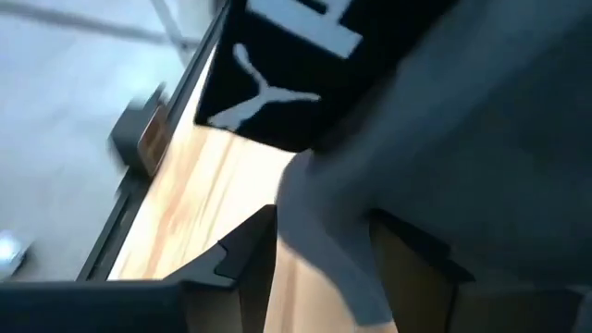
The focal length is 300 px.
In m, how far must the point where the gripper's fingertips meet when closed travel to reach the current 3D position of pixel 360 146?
0.032

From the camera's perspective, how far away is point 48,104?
3.908ft

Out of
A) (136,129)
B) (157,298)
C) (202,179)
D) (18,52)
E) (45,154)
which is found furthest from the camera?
(18,52)

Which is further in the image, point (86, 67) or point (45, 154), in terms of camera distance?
point (86, 67)

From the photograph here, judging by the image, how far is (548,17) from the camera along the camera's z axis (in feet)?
0.206

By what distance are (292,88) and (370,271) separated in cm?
8.2

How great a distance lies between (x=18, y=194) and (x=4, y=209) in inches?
2.21

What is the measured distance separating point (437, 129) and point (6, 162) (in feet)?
4.526

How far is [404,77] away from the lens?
82 mm

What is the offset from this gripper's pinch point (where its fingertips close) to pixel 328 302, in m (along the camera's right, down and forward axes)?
(0.014, 0.086, 0.124)

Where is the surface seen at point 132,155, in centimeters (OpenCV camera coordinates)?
(-13.4, -1.0, 24.2)

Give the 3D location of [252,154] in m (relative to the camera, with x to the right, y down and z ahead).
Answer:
(-0.047, -0.014, 0.311)

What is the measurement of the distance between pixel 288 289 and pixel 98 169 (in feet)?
3.529

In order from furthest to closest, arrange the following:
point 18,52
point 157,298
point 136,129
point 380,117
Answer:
1. point 18,52
2. point 136,129
3. point 380,117
4. point 157,298

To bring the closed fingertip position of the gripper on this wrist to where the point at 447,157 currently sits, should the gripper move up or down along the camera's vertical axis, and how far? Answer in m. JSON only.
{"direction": "up", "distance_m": 0.022}

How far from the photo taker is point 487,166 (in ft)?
0.280

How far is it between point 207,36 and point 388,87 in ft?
1.356

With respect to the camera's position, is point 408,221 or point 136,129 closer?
point 408,221

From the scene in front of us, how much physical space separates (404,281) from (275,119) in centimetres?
5.9

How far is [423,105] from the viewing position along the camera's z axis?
8.0cm

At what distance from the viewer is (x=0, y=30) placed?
1.411 m

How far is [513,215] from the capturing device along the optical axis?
0.291 ft

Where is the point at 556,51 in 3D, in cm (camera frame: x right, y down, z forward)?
(5.7, -2.6, 6.5)

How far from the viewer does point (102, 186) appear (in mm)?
1015

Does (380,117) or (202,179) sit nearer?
(380,117)

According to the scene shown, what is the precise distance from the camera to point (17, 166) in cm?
100.2

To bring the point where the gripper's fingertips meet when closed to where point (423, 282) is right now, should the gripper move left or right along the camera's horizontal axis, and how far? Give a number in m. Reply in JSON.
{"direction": "right", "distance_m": 0.019}
